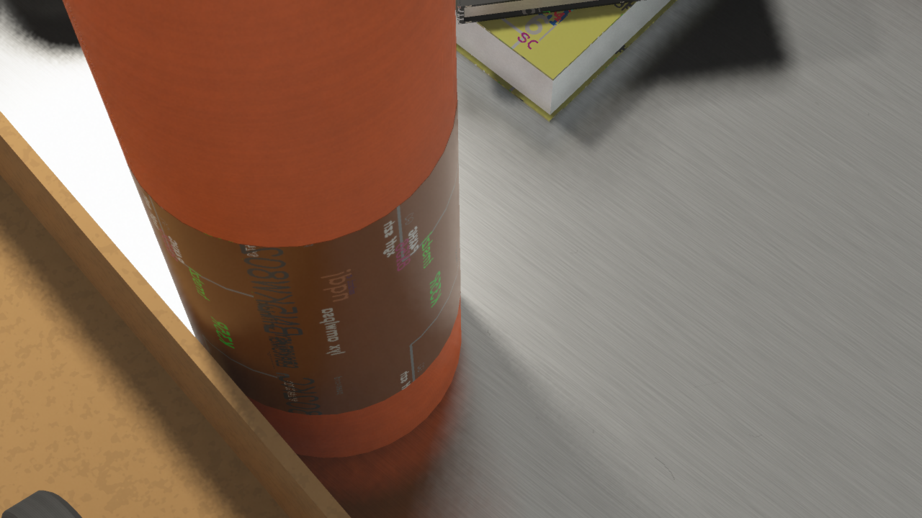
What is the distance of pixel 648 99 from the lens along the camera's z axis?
22.99 inches

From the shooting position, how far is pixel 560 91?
572 millimetres

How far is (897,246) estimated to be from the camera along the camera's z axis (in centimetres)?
55.6

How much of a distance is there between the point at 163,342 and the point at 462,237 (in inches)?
4.82

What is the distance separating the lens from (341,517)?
0.435 metres

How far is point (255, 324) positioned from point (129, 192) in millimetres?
159

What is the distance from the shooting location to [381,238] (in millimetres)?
396

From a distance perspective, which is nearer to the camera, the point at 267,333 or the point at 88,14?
the point at 88,14

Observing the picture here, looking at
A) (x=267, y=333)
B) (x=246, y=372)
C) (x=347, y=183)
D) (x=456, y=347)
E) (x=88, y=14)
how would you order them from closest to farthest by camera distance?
(x=88, y=14) < (x=347, y=183) < (x=267, y=333) < (x=246, y=372) < (x=456, y=347)

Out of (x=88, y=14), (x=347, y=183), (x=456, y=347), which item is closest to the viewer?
(x=88, y=14)

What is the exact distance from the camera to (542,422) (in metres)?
0.527

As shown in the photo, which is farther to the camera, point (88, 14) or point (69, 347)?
point (69, 347)

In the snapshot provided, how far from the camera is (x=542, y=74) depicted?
56.2cm

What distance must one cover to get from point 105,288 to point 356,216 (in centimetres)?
17.4

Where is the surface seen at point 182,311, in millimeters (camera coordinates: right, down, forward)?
(-97, 18, 546)

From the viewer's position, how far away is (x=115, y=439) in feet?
1.714

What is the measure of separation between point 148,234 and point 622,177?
0.565 ft

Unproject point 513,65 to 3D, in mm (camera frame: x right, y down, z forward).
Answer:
(19, -71, 574)

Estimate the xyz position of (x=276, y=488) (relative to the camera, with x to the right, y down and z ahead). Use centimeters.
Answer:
(-5.7, 7.1, 48.7)

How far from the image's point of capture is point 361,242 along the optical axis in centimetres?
39.2

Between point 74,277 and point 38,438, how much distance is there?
0.197 feet

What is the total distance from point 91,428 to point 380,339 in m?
0.131
